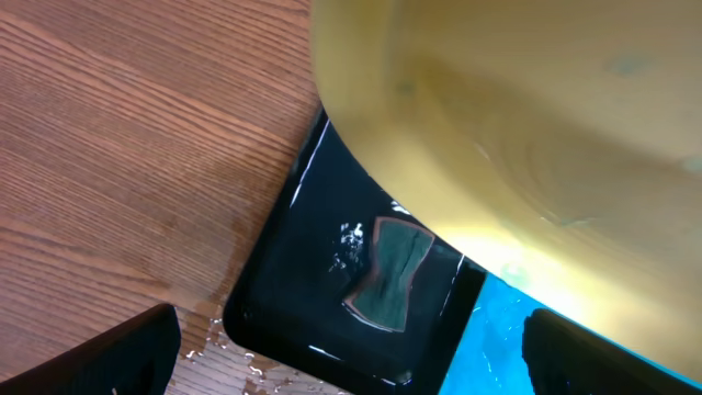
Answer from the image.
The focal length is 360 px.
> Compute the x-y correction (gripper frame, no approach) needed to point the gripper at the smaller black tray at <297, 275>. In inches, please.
You'd move 1.9 inches left and 5.1 inches down.
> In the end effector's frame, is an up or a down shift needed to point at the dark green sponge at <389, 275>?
Move the gripper down.
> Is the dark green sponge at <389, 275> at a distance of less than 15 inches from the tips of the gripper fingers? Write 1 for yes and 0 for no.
1
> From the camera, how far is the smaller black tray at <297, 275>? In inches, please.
Its depth is about 12.6 inches.
